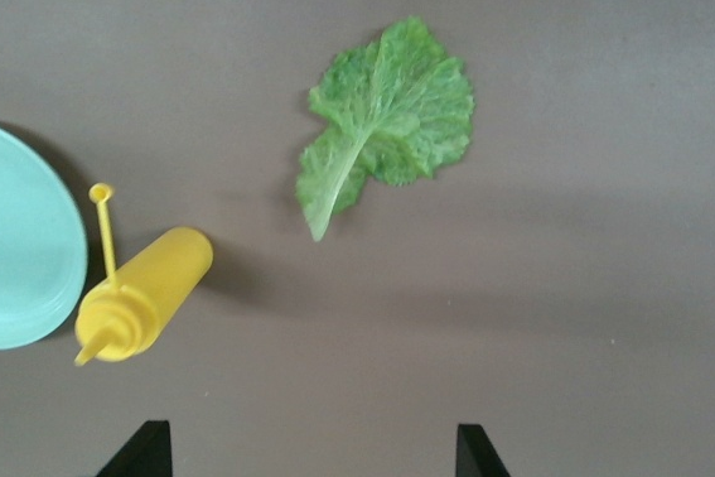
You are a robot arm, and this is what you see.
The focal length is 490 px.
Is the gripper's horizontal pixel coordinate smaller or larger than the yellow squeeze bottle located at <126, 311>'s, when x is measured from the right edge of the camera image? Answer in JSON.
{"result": "smaller"}
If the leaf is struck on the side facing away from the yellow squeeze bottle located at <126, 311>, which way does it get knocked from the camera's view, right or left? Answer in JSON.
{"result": "left"}
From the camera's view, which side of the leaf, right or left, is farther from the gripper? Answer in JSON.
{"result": "right"}
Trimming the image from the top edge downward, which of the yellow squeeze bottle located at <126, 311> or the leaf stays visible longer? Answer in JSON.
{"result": "the yellow squeeze bottle"}
